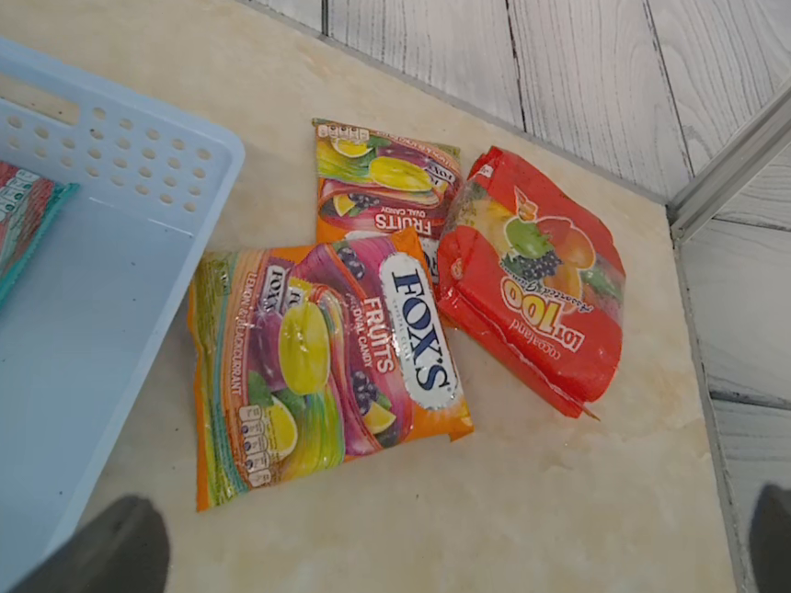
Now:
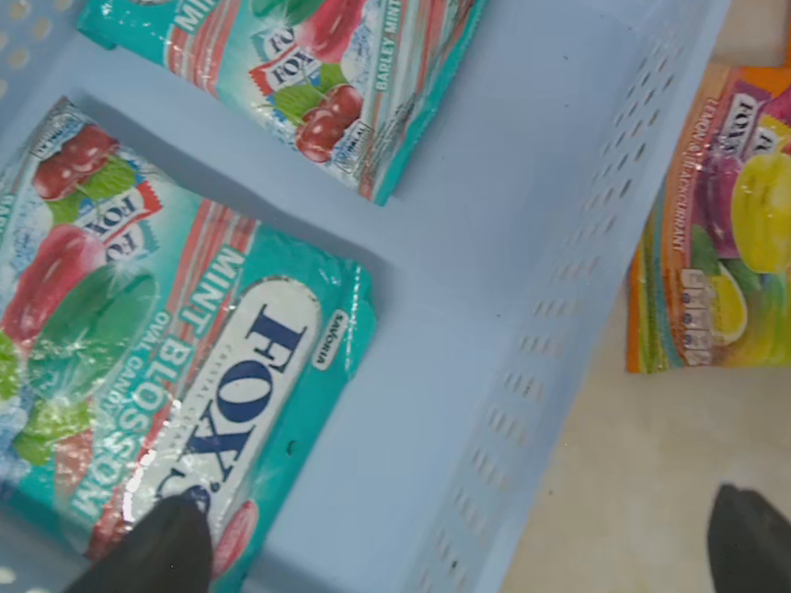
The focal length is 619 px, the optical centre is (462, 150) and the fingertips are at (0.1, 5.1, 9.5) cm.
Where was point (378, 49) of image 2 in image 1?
out of view
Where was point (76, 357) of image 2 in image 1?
out of view
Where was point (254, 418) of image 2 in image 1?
out of view
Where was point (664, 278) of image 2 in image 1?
[225, 418]
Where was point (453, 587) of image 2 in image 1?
out of view
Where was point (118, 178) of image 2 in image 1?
out of view
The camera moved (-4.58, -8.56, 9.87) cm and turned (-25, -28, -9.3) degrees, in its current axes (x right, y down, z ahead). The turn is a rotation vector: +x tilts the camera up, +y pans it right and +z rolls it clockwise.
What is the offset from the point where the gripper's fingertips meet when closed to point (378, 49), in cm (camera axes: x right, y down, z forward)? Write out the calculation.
In image 1: out of view, so can't triangulate
Depth by eye ≈ 27.1 cm
Right of the camera ≈ -3.7 cm
Down from the camera ≈ -4.1 cm
Offset = (right, down, depth) - fingertips = (-3.7, -4.1, 27.1) - (0.1, 5.1, 9.5) = (-3.8, -9.2, 17.6) cm
Is that point where the fingertips would close? no
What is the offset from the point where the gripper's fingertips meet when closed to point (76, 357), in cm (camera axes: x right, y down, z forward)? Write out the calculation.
In image 1: out of view, so can't triangulate
Depth by eye ≈ 22.3 cm
Right of the camera ≈ -13.9 cm
Down from the camera ≈ 6.9 cm
Offset = (right, down, depth) - fingertips = (-13.9, 6.9, 22.3) - (0.1, 5.1, 9.5) = (-14.0, 1.8, 12.8) cm
Is that point where the fingertips would close? no
